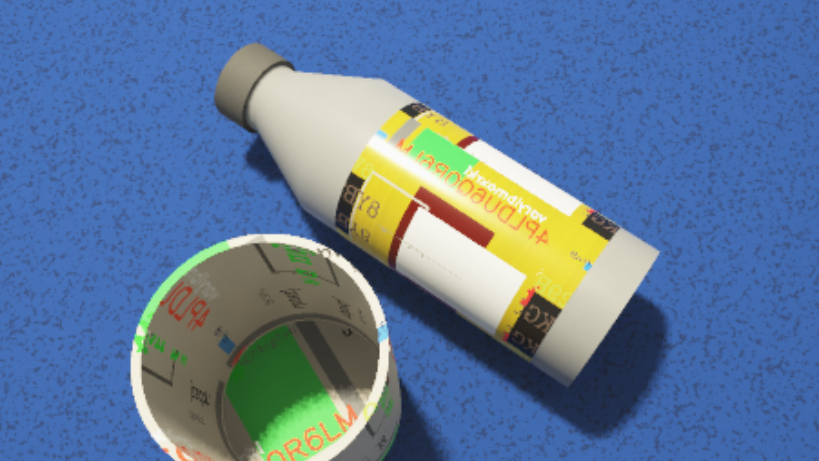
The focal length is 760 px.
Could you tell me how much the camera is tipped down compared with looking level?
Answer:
67 deg
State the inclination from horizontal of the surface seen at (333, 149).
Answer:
26 deg
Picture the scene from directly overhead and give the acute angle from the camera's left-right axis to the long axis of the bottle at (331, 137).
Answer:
36 deg
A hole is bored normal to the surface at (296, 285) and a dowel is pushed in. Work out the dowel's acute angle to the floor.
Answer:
1 deg
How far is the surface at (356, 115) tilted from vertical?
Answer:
87 deg
